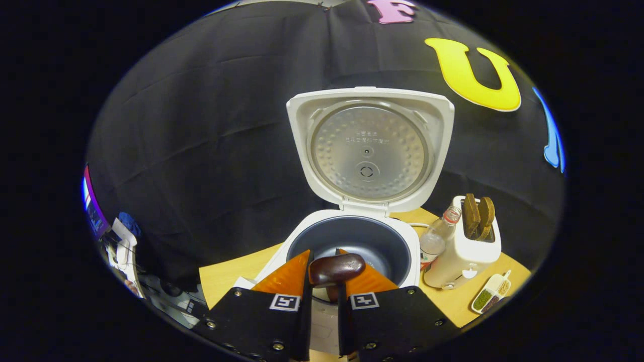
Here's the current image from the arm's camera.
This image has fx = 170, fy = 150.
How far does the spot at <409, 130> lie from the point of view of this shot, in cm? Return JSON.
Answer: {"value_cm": 17.7}
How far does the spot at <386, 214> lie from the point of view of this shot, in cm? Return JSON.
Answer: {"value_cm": 28.0}
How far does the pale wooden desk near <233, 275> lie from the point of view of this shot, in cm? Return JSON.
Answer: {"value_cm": 33.4}
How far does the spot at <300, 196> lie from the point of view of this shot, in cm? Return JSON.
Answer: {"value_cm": 88.1}
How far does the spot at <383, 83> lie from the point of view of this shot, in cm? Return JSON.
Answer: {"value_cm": 42.0}
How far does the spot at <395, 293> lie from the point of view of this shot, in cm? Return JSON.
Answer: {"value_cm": 6.4}
